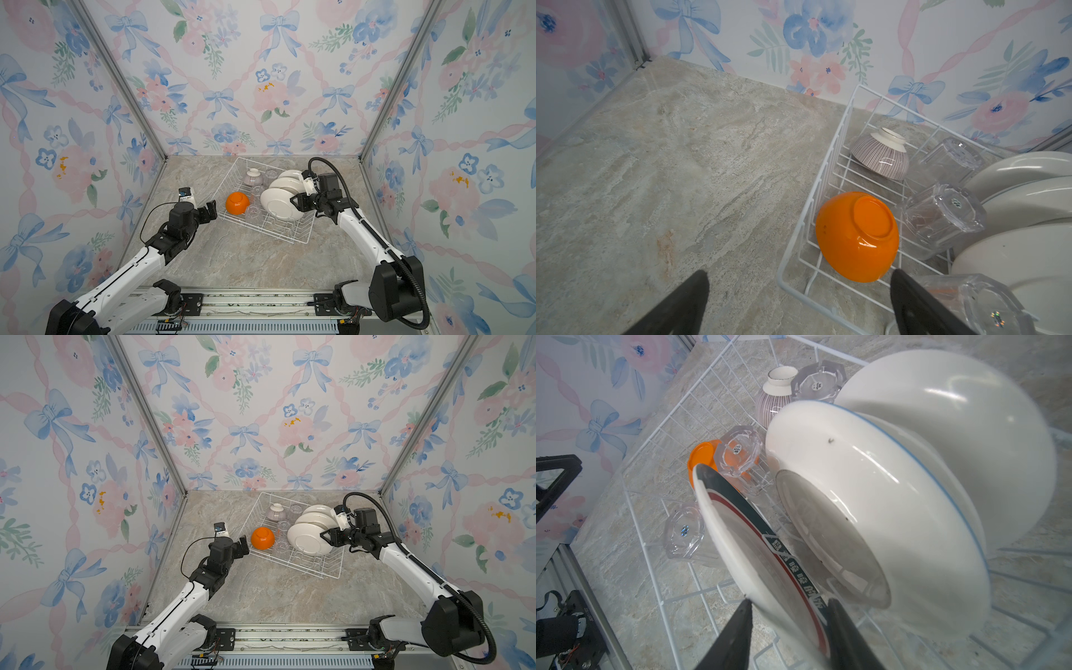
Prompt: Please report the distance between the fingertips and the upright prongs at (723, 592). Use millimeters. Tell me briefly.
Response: From the end effector fingertips to the upright prongs at (723, 592) it is 251 mm.

